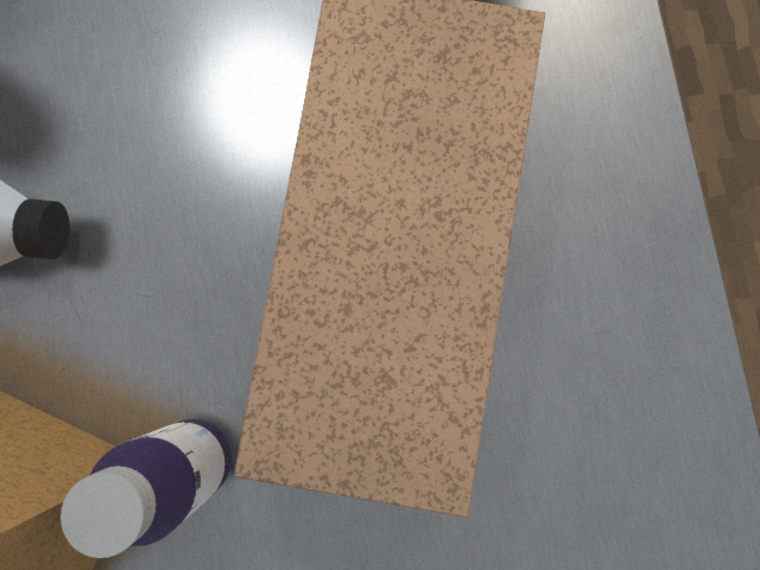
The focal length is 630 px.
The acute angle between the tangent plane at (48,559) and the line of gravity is 0°.
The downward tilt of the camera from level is 85°.
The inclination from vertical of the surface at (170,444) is 1°.
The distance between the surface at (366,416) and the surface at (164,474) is 8.6 cm.
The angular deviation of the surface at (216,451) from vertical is 0°.
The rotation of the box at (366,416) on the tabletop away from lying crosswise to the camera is 80°.
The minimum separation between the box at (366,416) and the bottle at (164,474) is 1.6 cm.
